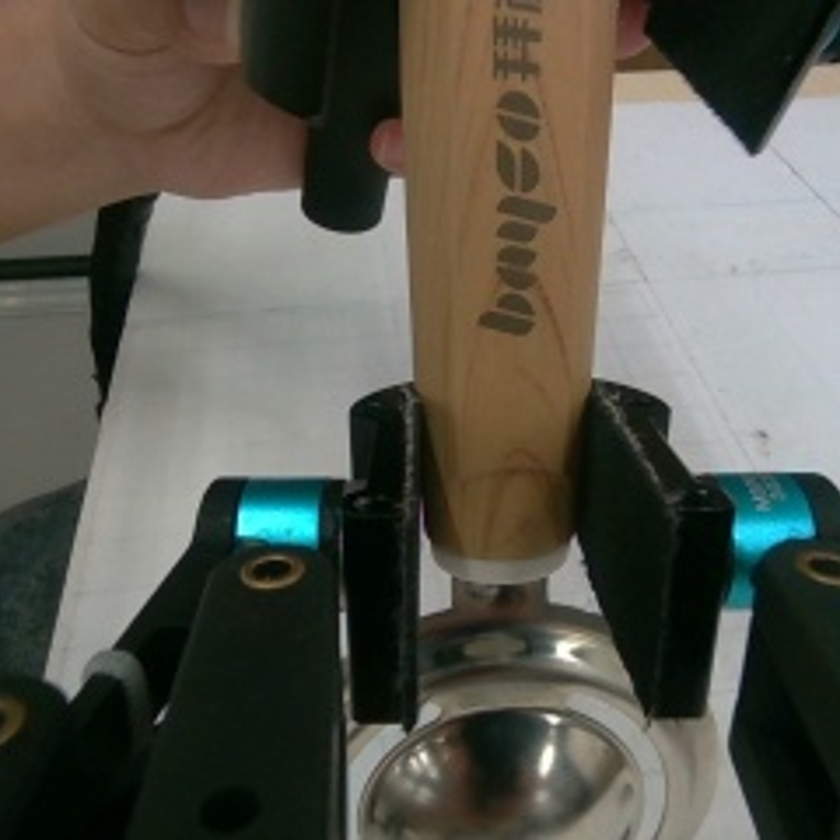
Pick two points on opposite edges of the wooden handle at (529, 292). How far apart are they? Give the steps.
Real size ≈ 2.1 cm
Opposite edges: (411, 292), (596, 292)
Size in pixels = 596 - 411 = 185 px
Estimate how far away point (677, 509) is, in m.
0.068
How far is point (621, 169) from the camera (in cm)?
45.7
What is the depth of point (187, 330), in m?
0.347
